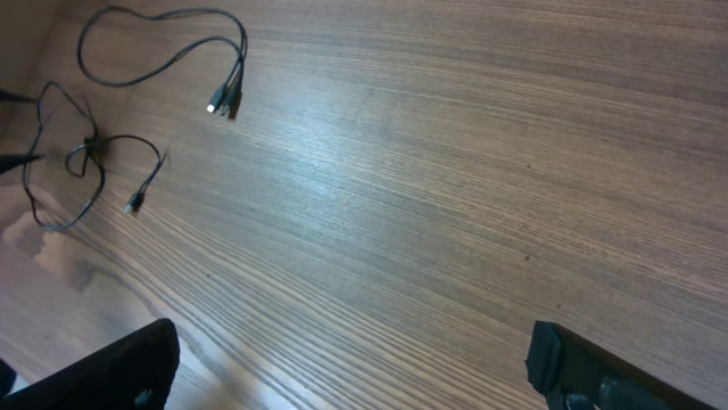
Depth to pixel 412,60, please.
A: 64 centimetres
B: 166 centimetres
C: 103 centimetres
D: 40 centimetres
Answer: D: 40 centimetres
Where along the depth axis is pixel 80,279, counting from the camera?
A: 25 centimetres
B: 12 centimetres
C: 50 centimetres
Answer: C: 50 centimetres
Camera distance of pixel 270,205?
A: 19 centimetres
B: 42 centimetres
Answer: B: 42 centimetres
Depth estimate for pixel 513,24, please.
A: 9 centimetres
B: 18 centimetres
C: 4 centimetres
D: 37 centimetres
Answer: D: 37 centimetres
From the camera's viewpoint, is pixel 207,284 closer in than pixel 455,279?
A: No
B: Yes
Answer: A: No
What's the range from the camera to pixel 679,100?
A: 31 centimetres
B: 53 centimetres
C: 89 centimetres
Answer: A: 31 centimetres
